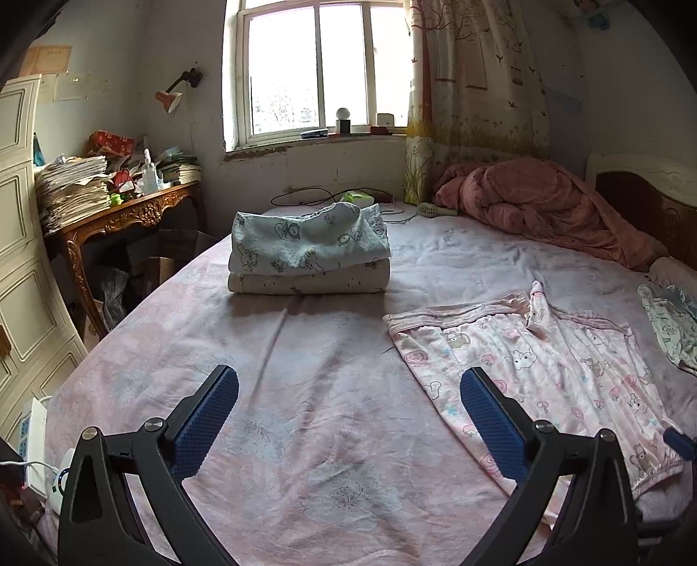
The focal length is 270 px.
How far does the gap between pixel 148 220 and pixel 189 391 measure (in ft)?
3.071

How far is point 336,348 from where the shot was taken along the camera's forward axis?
35.2 centimetres

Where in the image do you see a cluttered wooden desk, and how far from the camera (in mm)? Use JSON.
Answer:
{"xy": [126, 213], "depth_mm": 730}

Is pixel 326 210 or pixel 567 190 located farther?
pixel 567 190

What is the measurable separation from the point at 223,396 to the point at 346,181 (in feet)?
4.217

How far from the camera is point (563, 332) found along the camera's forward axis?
0.333m

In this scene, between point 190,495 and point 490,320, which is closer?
point 190,495

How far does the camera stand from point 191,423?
0.220 ft

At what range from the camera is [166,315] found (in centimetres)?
42.6

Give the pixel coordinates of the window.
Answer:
(323,70)

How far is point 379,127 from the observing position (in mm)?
1140

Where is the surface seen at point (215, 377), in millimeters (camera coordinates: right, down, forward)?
(-52, 34, 93)

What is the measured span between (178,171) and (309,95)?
0.806 m

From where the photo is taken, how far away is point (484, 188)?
86.6cm

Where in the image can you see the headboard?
(654, 205)

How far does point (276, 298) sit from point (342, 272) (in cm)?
12.9

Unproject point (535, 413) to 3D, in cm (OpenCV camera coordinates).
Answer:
(20.9, 13.6, 22.0)

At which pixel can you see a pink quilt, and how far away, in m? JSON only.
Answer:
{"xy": [549, 209], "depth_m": 0.806}

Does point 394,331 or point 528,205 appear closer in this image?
point 394,331

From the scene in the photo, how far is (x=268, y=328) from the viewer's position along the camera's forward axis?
1.290ft

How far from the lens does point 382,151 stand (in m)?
1.159
